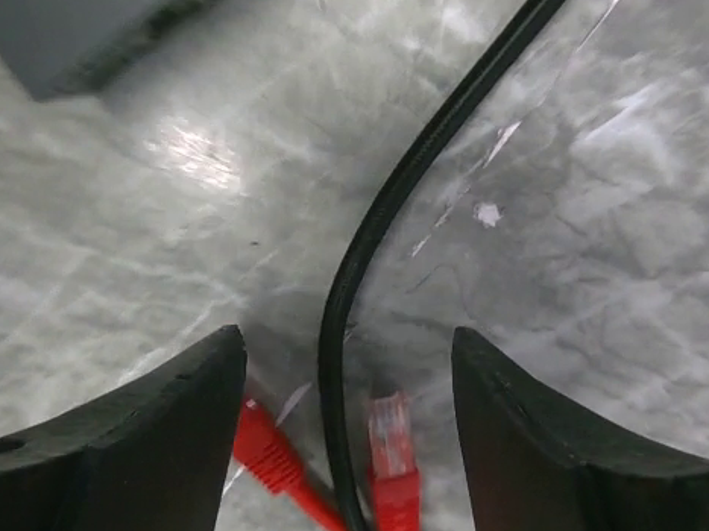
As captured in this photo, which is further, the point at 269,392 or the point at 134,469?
the point at 269,392

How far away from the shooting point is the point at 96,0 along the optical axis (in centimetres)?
10.6

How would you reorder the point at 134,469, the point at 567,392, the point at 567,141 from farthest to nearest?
the point at 567,392, the point at 567,141, the point at 134,469

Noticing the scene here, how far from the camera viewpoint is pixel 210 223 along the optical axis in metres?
0.15

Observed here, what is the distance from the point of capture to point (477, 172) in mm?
139

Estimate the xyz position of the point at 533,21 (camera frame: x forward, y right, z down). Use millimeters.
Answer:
(125, 38, -51)

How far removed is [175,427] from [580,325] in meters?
0.10

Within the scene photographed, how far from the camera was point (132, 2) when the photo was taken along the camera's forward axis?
0.347 ft

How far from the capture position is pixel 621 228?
5.57 inches

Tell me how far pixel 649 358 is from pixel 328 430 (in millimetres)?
86

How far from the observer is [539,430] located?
0.08 meters

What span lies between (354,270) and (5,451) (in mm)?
85

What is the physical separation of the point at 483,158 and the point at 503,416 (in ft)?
0.22

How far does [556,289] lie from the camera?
0.15 meters

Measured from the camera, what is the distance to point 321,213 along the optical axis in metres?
0.14

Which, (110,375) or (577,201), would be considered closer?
(577,201)

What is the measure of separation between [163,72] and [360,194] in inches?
2.05

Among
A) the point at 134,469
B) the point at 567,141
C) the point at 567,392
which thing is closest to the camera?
the point at 134,469

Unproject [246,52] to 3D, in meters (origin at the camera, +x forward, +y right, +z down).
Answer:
(0.132, -0.024, -0.047)

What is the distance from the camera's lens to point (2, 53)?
0.360ft

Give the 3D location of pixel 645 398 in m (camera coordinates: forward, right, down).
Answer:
(0.157, 0.078, 0.036)

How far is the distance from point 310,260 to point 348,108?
0.04 meters

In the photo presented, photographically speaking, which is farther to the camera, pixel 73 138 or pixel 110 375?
pixel 110 375
